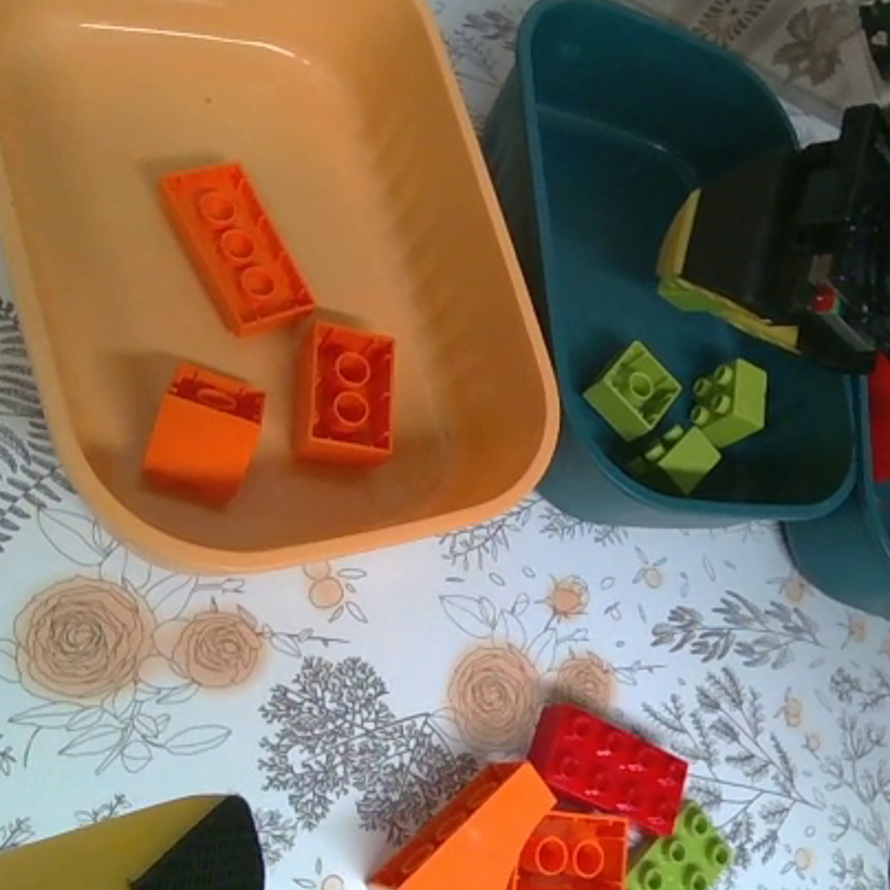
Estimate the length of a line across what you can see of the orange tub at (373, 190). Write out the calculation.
True size ≈ 16.3 cm
Opposite edges: (15, 306), (489, 185)
Size in the image = √((489 − 15)² + (306 − 185)²) = 489 px
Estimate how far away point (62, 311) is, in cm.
29.2
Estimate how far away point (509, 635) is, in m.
0.352
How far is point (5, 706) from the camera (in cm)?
25.8
